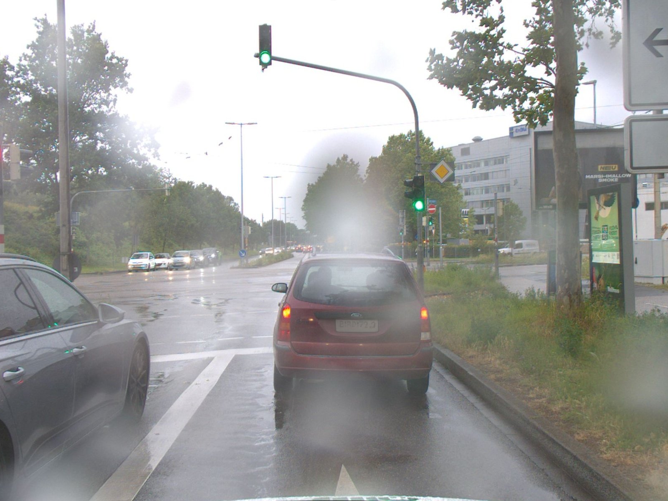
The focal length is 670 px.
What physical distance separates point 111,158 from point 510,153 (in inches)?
2469

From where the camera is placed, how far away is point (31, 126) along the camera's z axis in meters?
58.4

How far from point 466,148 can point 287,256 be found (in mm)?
10353

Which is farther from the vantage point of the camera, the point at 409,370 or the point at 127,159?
the point at 127,159

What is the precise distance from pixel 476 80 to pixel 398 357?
17.5ft

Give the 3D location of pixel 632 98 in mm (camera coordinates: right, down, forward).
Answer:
(2746, -1337, 6214)

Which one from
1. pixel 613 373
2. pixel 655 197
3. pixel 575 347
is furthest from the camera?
pixel 655 197

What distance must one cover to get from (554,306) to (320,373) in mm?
4922

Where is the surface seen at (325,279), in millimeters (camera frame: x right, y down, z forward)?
(-81, 265, 6444)

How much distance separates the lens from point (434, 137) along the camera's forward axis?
15999 mm

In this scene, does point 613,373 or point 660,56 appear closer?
point 660,56

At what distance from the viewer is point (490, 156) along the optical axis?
6.65 meters

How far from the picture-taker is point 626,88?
629 cm

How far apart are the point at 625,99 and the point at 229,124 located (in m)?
45.5

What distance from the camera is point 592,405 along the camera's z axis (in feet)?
20.5

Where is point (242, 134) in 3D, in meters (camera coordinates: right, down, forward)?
(-6.78, -8.22, 49.88)

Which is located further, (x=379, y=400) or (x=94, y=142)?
(x=94, y=142)

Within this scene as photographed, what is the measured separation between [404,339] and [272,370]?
128 centimetres

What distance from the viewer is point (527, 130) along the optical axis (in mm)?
6437

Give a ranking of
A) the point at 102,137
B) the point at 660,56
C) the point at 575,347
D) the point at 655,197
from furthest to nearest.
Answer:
1. the point at 102,137
2. the point at 655,197
3. the point at 575,347
4. the point at 660,56

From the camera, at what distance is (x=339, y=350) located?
21.0 feet

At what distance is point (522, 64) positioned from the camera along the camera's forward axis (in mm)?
6410

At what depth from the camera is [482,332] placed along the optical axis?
9.07 m
